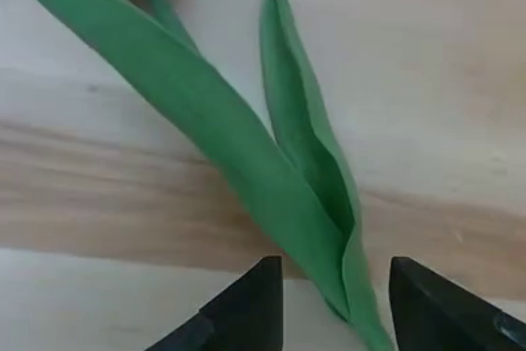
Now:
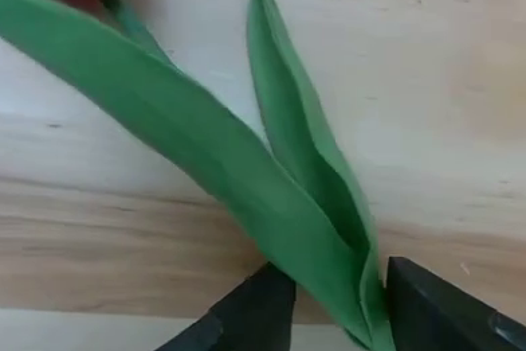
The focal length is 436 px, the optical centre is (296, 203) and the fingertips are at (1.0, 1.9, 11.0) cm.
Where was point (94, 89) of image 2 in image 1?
[121, 62]
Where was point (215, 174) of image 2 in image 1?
[220, 147]
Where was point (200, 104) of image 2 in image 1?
[211, 83]
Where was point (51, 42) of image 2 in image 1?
[88, 18]
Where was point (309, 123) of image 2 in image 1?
[308, 106]
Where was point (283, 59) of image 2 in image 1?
[290, 49]
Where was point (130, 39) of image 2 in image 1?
[156, 19]
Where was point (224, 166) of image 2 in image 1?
[229, 141]
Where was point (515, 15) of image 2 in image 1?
[510, 9]
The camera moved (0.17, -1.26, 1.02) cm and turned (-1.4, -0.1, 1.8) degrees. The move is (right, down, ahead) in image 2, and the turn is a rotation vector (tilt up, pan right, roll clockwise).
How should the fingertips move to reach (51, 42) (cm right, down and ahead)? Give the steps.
Match in image 1: (88, 18)
Lens distortion: small
Without the rotation = (88, 18) rotated by (1.4, 0.1, -1.8) degrees = (81, 12)
Disparity in x = 81 - 51 = 30 px
Pixels from centre = 81 - 296 = -215 px
Depth = (focal length * move right - pixels from centre * move ahead) / disparity = (436 * 0.17 - (-215) * 1.02) / 30 = (74.12 - (-219.3)) / 30 = 293.42 / 30 = 9.8 cm
Right of the camera = (x - centre x) * depth / focal length = (51 - 296) * 9.8 / 436 = -5.5 cm
Down from the camera = (y - centre y) * depth / focal length = (42 - 203) * 9.8 / 436 = -3.6 cm
Offset = (right, down, depth) - fingertips = (-5.5, -3.6, 9.8) - (1.0, 1.9, 11.0) = (-6.5, -5.5, -1.2) cm
Between the fingers? no
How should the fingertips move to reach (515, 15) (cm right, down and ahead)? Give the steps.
Match in image 1: (510, 9)
Lens distortion: small
Without the rotation = (510, 9) rotated by (1.4, 0.1, -1.8) degrees = (507, -11)
Disparity in y = -11 - 15 = -26 px
Pixels from centre = -11 - 203 = -214 px
Depth = (focal length * move down - pixels from centre * move ahead) / disparity = (436 * (-1.26) - (-214) * 1.02) / (-26) = (-549.36 - (-218.28)) / (-26) = -331.08 / (-26) = 12.7 cm
Right of the camera = (x - centre x) * depth / focal length = (515 - 296) * 12.7 / 436 = 6.4 cm
Down from the camera = (y - centre y) * depth / focal length = (15 - 203) * 12.7 / 436 = -5.5 cm
Offset = (right, down, depth) - fingertips = (6.4, -5.5, 12.7) - (1.0, 1.9, 11.0) = (5.4, -7.4, 1.7) cm
Between the fingers? no
